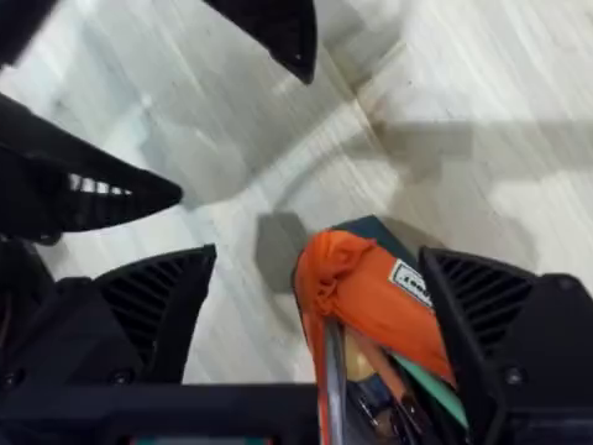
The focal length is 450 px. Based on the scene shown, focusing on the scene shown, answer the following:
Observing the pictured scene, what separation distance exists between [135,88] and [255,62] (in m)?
0.096

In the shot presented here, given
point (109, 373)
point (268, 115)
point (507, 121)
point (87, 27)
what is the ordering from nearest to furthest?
point (109, 373) < point (507, 121) < point (268, 115) < point (87, 27)

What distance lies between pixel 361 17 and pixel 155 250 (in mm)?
229

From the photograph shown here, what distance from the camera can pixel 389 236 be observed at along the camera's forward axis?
0.307 meters

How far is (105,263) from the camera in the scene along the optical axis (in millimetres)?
374

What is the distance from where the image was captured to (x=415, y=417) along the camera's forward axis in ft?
0.934

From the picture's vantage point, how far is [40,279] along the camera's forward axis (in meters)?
0.381

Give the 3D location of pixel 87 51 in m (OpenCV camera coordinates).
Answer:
(-0.159, -0.130, 0.347)

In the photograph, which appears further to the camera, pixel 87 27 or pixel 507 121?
pixel 87 27

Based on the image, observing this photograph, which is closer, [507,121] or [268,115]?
[507,121]

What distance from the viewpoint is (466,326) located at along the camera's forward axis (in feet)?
0.443

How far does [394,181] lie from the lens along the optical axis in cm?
30.8

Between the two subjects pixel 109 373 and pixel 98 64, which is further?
pixel 98 64

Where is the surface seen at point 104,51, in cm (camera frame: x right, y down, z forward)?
(-14.4, -12.9, 34.3)

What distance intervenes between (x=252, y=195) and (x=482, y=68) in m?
0.178

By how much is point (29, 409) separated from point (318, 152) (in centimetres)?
24.4

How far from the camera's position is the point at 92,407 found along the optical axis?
0.337 feet

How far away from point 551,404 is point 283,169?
24.6cm

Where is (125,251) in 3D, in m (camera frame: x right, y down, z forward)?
(-0.136, 0.023, 0.366)

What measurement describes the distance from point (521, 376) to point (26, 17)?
0.166 meters

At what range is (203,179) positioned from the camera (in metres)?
0.341

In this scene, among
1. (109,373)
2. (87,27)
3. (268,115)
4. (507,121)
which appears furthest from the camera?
(87,27)

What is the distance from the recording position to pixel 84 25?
344mm
